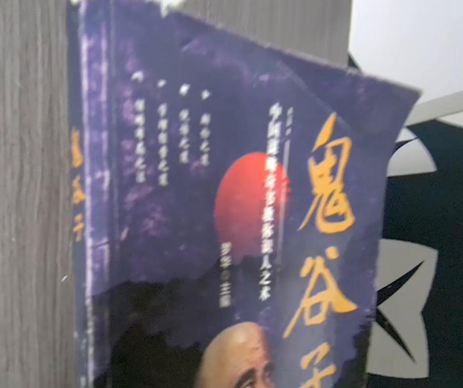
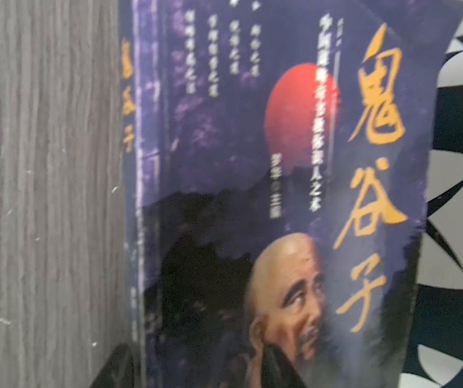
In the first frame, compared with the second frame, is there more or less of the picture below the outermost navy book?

less

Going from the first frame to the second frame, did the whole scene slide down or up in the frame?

up

